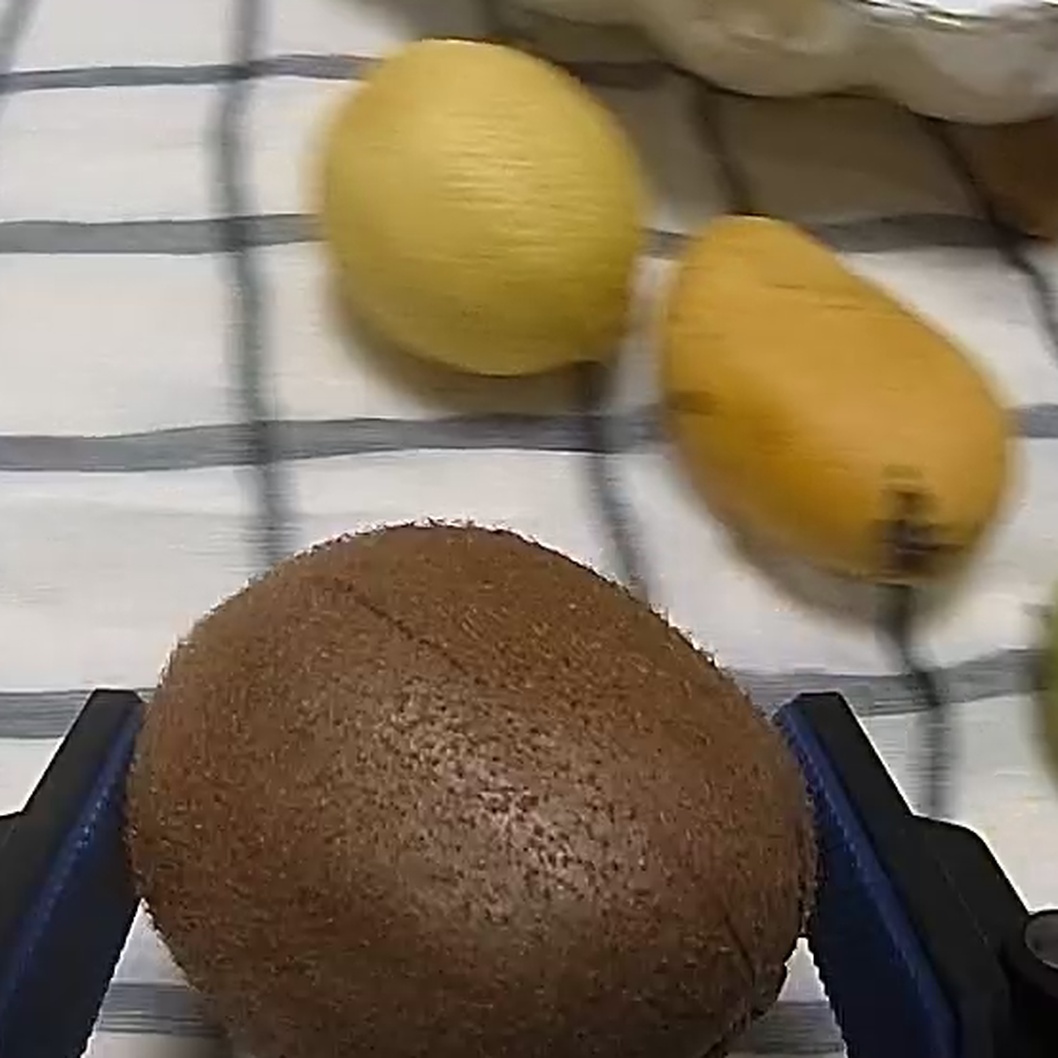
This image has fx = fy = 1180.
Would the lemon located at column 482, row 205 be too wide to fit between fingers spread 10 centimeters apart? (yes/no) no
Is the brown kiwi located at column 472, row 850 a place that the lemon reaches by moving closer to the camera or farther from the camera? closer
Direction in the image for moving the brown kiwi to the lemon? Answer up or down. up
